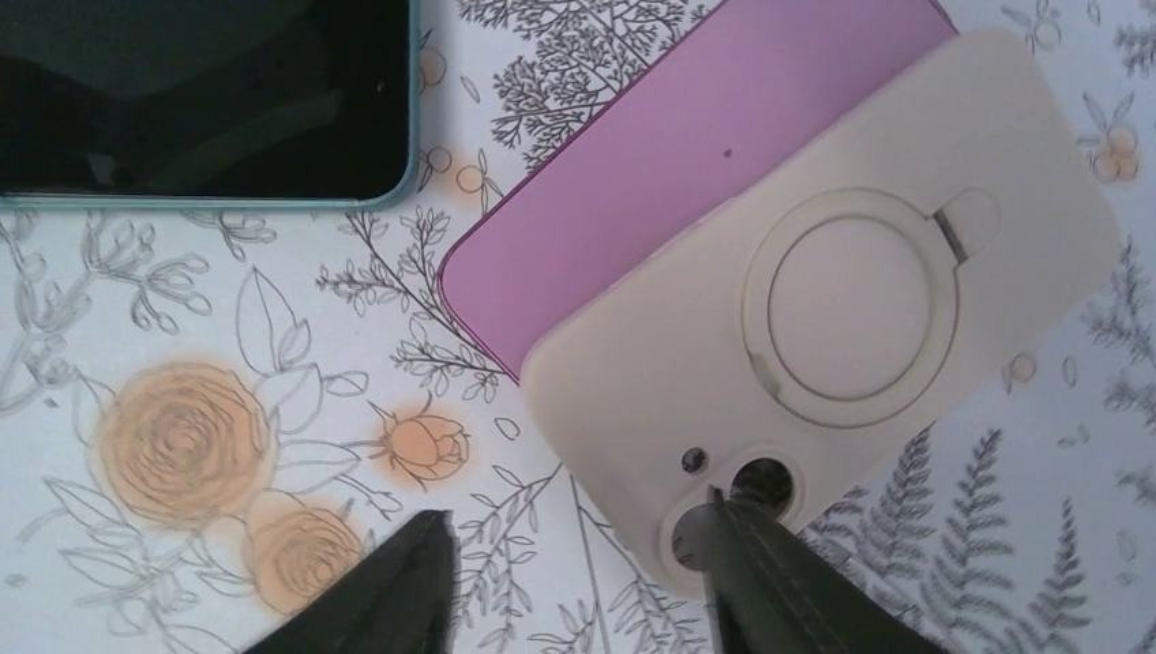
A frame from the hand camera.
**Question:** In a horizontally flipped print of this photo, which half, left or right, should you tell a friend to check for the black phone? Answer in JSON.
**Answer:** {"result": "right"}

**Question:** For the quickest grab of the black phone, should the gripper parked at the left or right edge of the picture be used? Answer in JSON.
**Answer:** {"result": "left"}

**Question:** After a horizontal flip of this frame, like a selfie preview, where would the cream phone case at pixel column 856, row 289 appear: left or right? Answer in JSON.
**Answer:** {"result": "left"}

